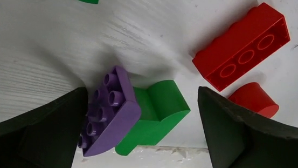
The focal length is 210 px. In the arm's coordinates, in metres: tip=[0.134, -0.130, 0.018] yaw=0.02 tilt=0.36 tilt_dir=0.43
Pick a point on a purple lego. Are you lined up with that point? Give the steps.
Purple lego: at (106, 113)
Going straight down, the gripper lands at: (135, 77)
Error right in the picture: about -0.026 m
Error up in the picture: about 0.007 m (measured in the arm's xy plane; from this camera angle, the point appears below the landing spot)
Picture right, in the arm's axes = (cos(yaw), sin(yaw)) = (cos(0.02), sin(0.02)) = (1.000, 0.020)
Picture up, in the arm's axes = (-sin(yaw), cos(yaw)) = (-0.020, 1.000)
Move = error right * picture right + error up * picture up = -0.026 * (1.000, 0.020) + 0.007 * (-0.020, 1.000) = (-0.026, 0.006) m
Goal = tip + move = (0.134, -0.130) + (-0.026, 0.006) = (0.108, -0.124) m
Length of the move = sqrt((-0.026)^2 + 0.006^2) = 0.027 m
Lined up (within 0.02 m)? 0.027 >= 0.02, so no
